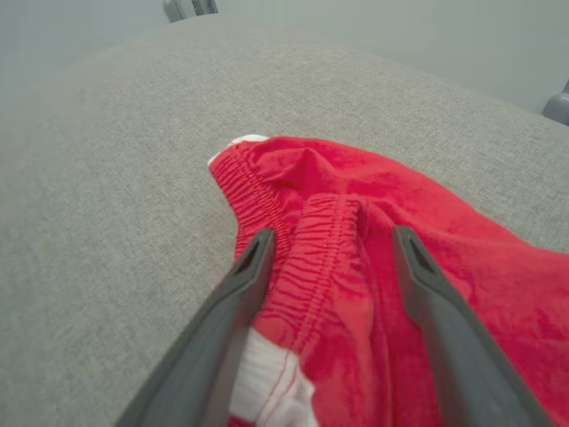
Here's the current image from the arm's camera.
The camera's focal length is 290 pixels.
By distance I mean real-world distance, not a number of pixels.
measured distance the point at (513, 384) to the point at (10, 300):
22.7 cm
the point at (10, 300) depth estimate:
17.1 cm
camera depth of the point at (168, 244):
16.7 cm
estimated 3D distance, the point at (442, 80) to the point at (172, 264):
25.5 cm
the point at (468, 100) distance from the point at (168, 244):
24.0 cm
